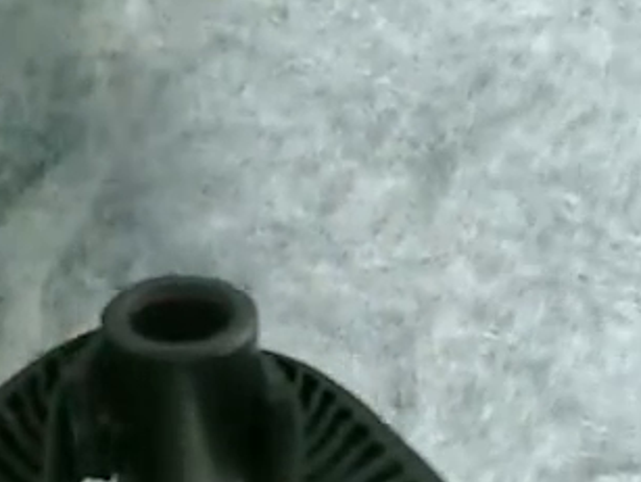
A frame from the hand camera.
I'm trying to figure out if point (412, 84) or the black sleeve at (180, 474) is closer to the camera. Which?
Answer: black sleeve at (180, 474)
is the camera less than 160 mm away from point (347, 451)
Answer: Yes.
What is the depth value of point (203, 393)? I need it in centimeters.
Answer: 11.0
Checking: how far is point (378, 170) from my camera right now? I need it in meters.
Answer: 0.192
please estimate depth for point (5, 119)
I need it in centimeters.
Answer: 17.9
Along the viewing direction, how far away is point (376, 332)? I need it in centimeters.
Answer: 18.8
